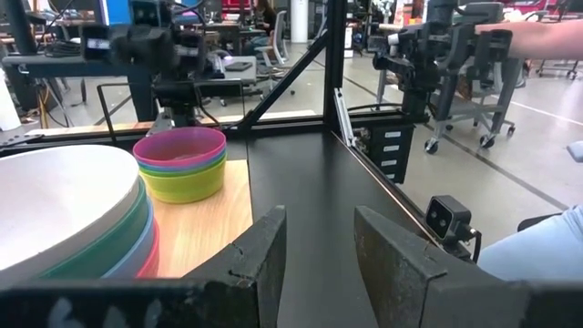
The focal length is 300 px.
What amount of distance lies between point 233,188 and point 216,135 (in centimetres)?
8.3

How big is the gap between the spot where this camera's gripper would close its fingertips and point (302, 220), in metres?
0.32

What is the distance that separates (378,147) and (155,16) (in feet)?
1.95

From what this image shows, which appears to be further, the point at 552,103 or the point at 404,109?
the point at 552,103

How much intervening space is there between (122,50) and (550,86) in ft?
22.74

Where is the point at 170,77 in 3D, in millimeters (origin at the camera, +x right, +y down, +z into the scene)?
(-259, -187, 615)

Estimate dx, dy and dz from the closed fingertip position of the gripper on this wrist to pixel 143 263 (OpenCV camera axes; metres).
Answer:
(-0.113, 0.047, 0.091)

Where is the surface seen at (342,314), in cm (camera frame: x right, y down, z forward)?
(4.8, 14.7, 29.2)

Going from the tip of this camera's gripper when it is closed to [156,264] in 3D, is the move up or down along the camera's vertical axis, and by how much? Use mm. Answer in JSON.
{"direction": "down", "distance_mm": 56}

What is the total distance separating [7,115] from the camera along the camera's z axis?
114.69 inches

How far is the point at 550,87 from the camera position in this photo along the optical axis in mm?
5074

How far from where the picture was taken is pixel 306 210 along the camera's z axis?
44.8 centimetres

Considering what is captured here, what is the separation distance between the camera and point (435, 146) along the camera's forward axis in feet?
9.53

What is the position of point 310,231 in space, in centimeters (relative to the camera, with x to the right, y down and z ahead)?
(2.2, 8.9, 40.4)

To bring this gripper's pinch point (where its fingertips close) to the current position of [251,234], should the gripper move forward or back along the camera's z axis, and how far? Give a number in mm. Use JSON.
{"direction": "back", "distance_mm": 29}

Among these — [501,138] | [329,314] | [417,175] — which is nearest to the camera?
[329,314]

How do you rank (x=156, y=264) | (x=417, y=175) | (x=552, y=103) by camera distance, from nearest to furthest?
(x=156, y=264) < (x=417, y=175) < (x=552, y=103)

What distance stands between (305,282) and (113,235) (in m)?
0.22

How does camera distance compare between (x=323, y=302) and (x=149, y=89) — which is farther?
(x=149, y=89)

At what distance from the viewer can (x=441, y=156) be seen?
2.78 m

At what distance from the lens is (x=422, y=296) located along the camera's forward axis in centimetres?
6.0

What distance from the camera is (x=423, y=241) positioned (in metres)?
0.07

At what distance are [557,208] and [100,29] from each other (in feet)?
8.85

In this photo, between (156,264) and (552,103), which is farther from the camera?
(552,103)

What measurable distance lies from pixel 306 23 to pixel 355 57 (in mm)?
1316

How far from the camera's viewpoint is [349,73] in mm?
5028

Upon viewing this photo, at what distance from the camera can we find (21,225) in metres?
0.22
